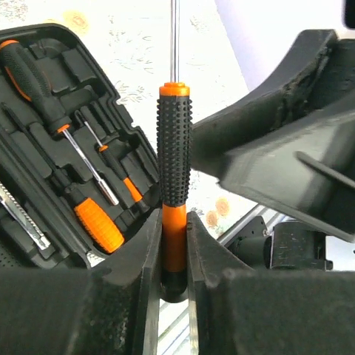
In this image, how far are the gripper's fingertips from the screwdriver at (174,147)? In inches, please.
2.2

